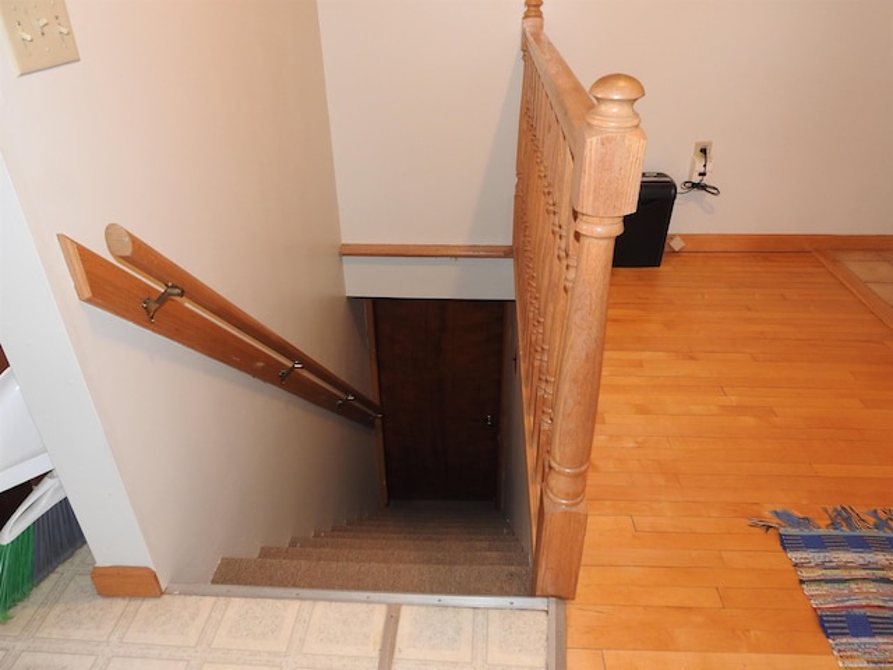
- What does the round newel post cap seen at column 616, row 102 measure across? No need to be exact.
- 0.1 meters
- Say which is physically larger, the stair step seen at column 374, row 575 or the black plastic bin seen at column 646, row 224.
- the stair step
- How much length does the wooden newel post seen at column 585, row 321 have? No need to be exact.
- 1.0 meters
- ok so the stair step seen at column 374, row 575 and the round newel post cap seen at column 616, row 102, which one is further away from the camera in this shot
- the stair step
